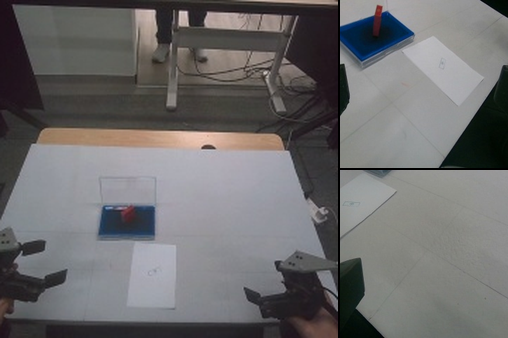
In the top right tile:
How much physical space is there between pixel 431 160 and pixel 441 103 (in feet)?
0.295

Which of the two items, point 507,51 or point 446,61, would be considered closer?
point 446,61

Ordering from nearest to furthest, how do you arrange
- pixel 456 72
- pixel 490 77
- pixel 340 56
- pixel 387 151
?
pixel 387 151 → pixel 340 56 → pixel 456 72 → pixel 490 77

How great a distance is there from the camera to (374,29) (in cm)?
25.9

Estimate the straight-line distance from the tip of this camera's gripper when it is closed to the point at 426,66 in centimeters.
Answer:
18.9

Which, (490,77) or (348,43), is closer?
(348,43)

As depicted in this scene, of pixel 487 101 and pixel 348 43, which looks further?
pixel 487 101

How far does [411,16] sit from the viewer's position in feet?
1.230

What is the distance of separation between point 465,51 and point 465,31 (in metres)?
0.084

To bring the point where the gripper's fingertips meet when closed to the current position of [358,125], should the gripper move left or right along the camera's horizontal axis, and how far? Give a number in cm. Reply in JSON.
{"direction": "left", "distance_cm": 8.1}

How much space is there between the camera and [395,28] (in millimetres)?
305

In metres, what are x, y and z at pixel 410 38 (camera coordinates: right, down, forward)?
(-0.028, -0.094, 0.310)

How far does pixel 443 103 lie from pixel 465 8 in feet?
1.275

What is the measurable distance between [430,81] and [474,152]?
0.442ft

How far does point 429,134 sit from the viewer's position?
0.219m

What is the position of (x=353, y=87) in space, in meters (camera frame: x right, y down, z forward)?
(-0.105, 0.006, 0.218)

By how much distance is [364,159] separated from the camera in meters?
0.172

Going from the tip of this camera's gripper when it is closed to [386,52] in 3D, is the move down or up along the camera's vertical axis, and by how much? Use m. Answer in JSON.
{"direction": "up", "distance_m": 0.054}

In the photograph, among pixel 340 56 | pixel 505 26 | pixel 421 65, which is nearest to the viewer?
pixel 340 56

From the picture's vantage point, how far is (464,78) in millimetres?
311

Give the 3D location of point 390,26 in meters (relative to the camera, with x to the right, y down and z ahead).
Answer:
(-0.069, -0.117, 0.303)

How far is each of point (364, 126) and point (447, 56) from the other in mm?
219

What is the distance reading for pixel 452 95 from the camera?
275 mm

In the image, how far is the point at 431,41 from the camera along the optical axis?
34.2 centimetres

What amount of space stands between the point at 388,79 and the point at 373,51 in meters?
0.055

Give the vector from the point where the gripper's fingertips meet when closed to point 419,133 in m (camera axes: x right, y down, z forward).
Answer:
(-0.002, 0.074, 0.107)

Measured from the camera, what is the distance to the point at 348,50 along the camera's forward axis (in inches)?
9.45
